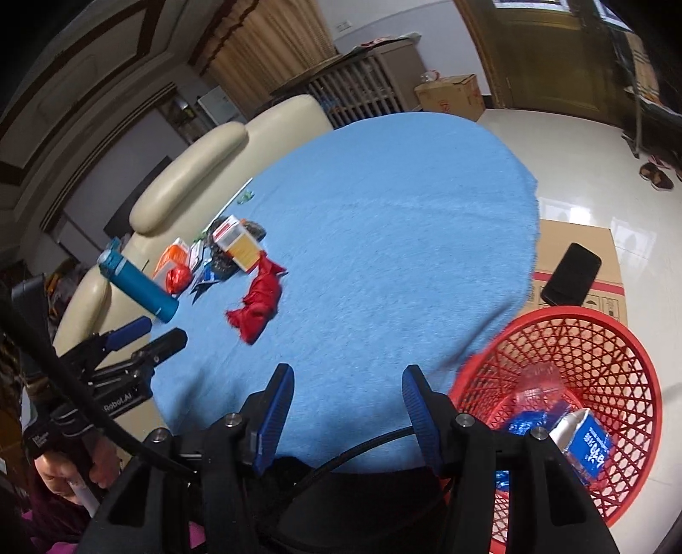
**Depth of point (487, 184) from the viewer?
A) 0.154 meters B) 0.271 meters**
B

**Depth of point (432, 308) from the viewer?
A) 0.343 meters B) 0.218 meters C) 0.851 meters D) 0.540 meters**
B

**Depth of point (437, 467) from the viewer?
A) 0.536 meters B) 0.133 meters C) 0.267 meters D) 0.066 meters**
D

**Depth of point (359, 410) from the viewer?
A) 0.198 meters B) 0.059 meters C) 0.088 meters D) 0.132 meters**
A

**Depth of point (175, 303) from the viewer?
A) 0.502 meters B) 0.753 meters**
A

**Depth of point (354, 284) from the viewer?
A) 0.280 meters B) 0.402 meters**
A

